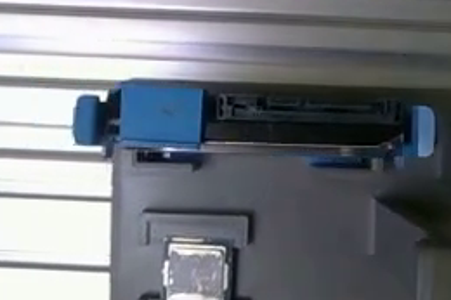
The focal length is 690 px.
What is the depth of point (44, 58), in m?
0.375
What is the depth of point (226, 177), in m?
0.368
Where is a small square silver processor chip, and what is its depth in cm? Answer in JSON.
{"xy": [196, 266], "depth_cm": 36.0}
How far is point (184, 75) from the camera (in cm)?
37.5
